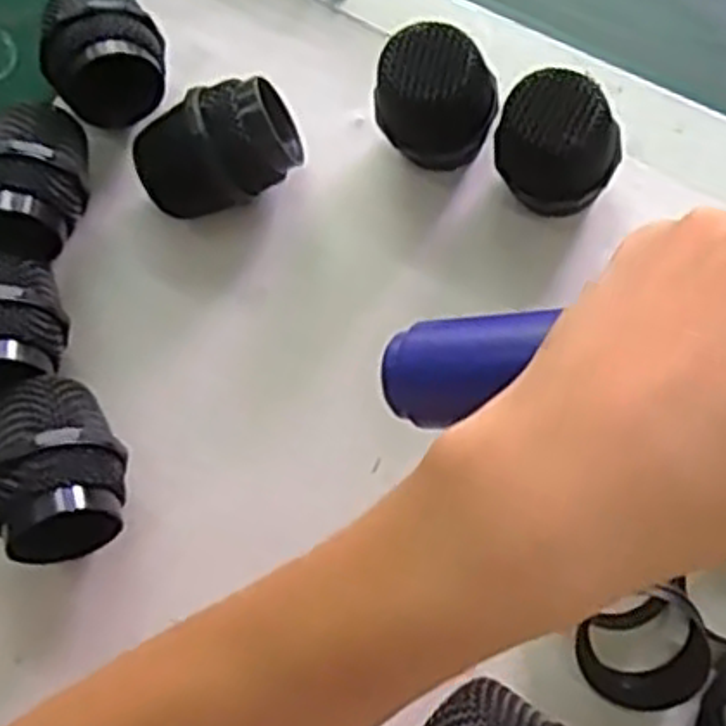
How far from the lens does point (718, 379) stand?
20.3 centimetres

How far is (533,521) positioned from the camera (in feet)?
0.68

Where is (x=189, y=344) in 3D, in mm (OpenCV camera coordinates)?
(-68, -9, 416)

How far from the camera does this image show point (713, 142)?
407 mm

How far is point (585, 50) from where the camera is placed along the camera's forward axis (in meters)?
0.43

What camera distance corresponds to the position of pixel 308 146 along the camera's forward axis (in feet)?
1.41

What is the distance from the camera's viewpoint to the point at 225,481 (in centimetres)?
40.1

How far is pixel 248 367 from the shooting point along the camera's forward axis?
0.41 m

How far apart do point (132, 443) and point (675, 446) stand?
24.6 cm

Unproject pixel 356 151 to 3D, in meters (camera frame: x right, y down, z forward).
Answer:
(-0.002, -0.091, 0.431)

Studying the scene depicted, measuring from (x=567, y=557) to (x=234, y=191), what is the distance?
248 mm

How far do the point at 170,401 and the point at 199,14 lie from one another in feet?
0.60

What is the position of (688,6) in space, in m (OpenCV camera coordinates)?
(0.151, -0.166, 0.444)

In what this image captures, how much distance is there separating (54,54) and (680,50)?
0.879ft

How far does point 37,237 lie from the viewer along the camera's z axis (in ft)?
1.36

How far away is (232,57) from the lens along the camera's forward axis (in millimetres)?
453
